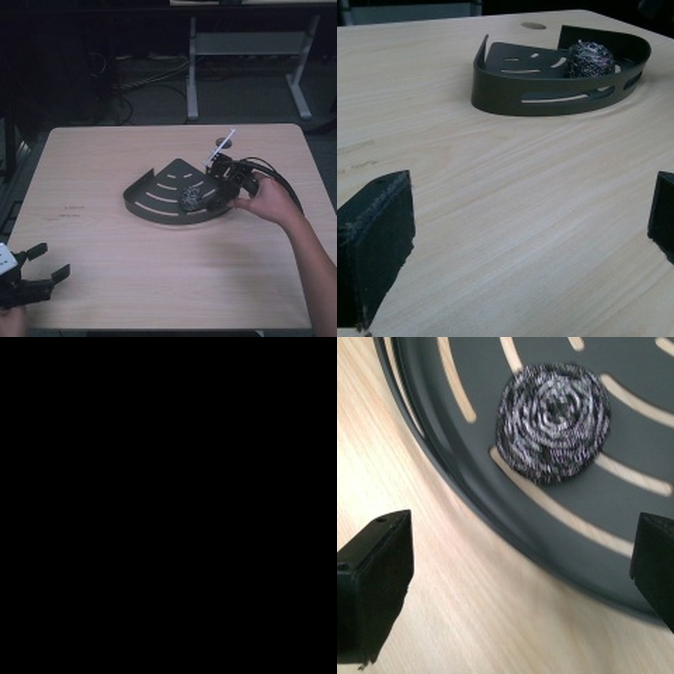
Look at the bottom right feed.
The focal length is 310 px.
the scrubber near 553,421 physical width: 58 millimetres
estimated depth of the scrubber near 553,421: 155 millimetres
